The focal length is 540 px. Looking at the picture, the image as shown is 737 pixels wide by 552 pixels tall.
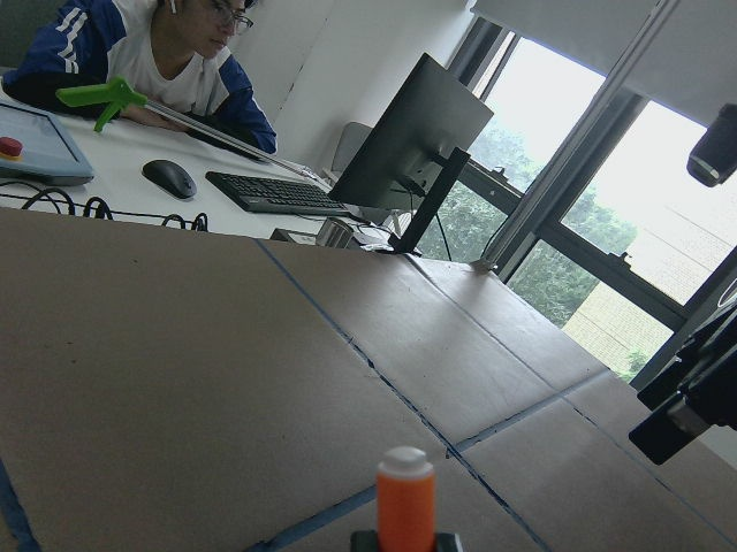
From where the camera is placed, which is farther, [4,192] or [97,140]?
[97,140]

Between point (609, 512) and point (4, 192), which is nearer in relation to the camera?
point (609, 512)

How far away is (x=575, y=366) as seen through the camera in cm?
109.5

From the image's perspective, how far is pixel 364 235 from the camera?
1369 millimetres

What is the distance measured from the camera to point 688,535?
2.311 ft

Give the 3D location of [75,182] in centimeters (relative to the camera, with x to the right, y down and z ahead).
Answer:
(-44.8, -14.8, 81.5)

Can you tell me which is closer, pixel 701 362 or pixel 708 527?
pixel 701 362

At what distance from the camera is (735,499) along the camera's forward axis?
0.927 metres

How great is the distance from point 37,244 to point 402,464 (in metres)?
0.462

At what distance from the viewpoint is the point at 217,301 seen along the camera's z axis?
57.0cm

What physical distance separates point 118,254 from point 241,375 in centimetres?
18.8

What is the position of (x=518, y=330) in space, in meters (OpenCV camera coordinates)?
(0.306, 0.106, 1.094)

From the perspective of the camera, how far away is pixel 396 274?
0.976 meters

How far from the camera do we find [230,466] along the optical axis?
0.390 meters

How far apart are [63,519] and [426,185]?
114.0 centimetres

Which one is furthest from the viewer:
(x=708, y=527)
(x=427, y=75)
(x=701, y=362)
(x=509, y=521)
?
(x=427, y=75)

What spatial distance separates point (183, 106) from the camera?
1360 millimetres

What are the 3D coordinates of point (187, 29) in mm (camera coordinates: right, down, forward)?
(-414, -570, 1217)

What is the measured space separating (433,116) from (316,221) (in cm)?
39.0

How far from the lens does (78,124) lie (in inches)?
40.79

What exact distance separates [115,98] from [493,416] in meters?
0.907

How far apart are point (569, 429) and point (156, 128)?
1094 millimetres

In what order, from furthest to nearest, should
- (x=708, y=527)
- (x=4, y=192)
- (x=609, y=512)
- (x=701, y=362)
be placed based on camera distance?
(x=708, y=527)
(x=4, y=192)
(x=609, y=512)
(x=701, y=362)
